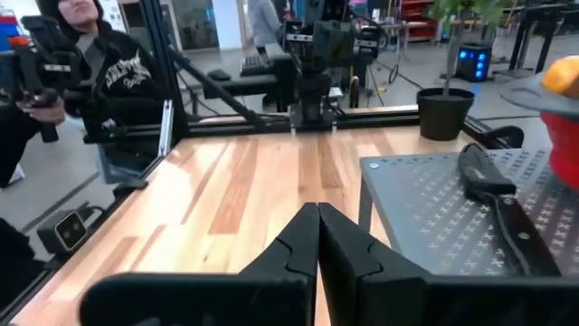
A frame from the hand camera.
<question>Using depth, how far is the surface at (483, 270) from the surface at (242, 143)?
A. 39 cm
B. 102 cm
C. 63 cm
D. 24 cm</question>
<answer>C. 63 cm</answer>
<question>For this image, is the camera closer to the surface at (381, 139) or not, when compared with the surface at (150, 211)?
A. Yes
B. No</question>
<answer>B. No</answer>
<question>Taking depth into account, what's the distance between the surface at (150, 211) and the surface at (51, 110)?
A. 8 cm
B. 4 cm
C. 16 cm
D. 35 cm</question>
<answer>D. 35 cm</answer>
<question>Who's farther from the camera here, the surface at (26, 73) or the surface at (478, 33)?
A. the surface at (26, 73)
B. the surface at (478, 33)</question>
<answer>B. the surface at (478, 33)</answer>
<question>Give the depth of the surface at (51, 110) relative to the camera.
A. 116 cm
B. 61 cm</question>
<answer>B. 61 cm</answer>
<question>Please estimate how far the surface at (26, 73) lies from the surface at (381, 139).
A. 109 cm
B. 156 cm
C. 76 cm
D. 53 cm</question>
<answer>C. 76 cm</answer>
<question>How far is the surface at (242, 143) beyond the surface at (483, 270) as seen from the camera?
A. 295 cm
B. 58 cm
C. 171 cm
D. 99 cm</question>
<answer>B. 58 cm</answer>
